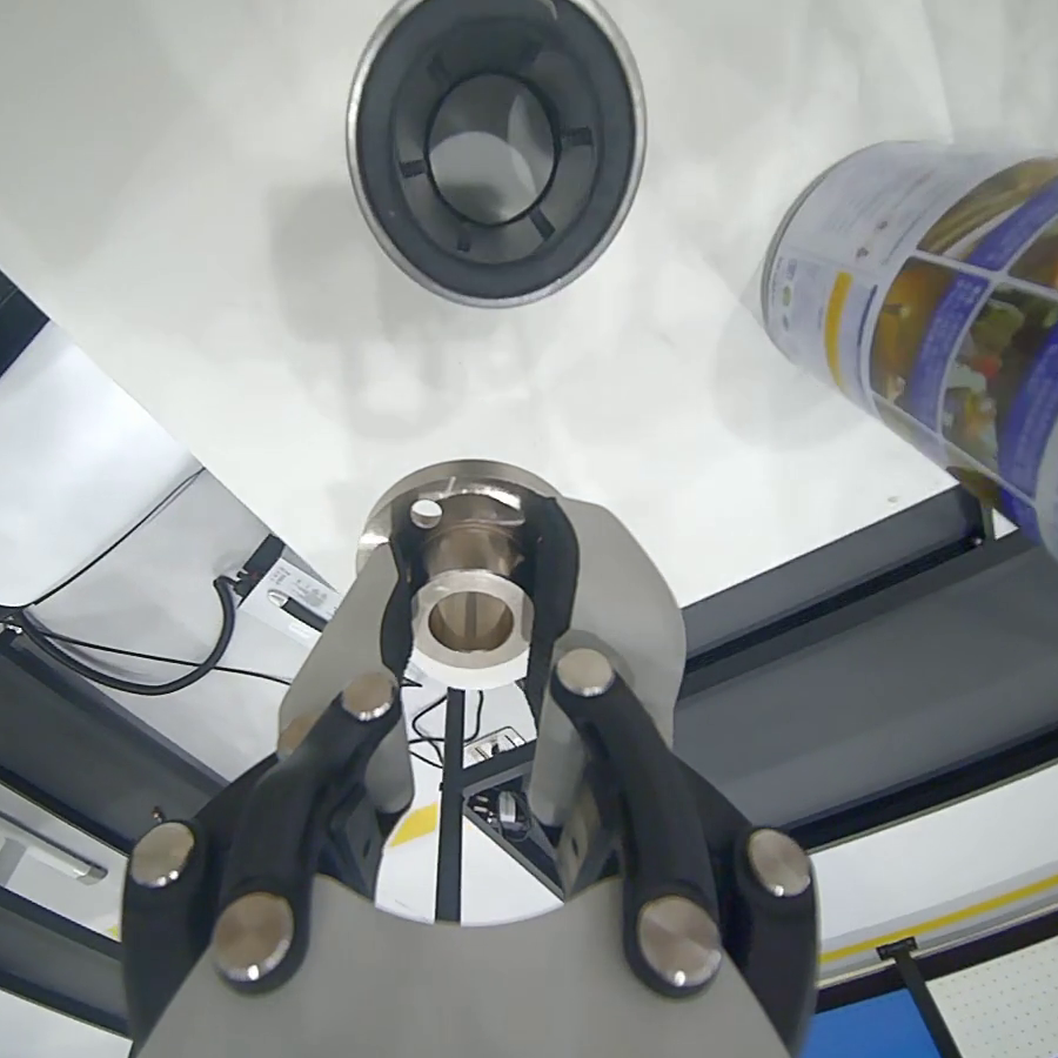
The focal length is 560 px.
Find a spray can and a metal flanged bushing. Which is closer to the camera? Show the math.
Spray can: at (1053, 326), depth ≈ 7.6 cm
Metal flanged bushing: at (494, 109), depth ≈ 14.4 cm
Comparison: 7.6 < 14.4
Answer: spray can
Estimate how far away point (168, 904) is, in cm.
6.5
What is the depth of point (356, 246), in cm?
16.3
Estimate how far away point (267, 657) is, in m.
1.04
